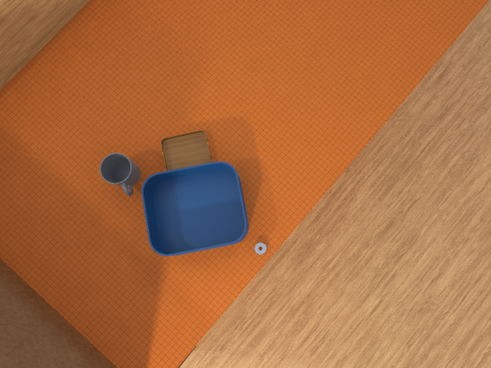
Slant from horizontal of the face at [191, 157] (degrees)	0
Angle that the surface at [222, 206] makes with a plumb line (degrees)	90
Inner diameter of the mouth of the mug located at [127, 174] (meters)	0.078
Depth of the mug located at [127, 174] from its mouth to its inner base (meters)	0.067
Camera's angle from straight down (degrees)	11
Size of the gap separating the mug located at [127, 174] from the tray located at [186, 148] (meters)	0.074
